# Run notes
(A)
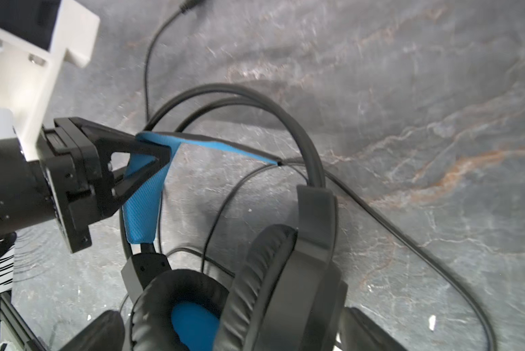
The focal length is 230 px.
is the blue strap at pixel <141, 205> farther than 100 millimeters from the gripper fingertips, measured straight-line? Yes.
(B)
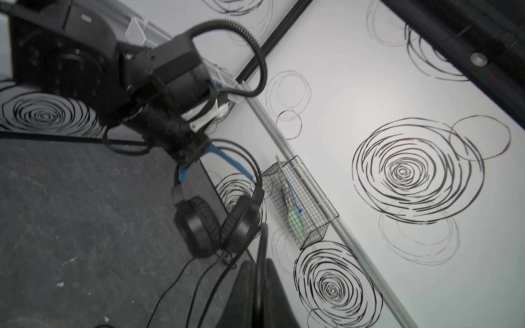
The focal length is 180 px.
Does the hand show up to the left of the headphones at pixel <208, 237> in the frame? No.
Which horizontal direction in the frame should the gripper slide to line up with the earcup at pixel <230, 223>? Left.
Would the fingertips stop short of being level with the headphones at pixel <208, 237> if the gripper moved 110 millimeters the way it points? Yes.
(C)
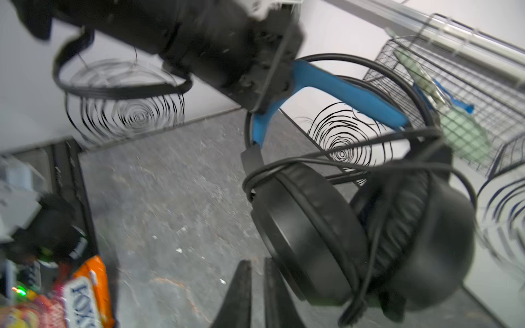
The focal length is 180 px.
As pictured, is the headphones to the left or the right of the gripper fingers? Right.
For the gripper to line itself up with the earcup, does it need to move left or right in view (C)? Right.
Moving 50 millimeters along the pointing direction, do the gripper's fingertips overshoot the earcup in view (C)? Yes.
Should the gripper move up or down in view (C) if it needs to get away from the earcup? Down.
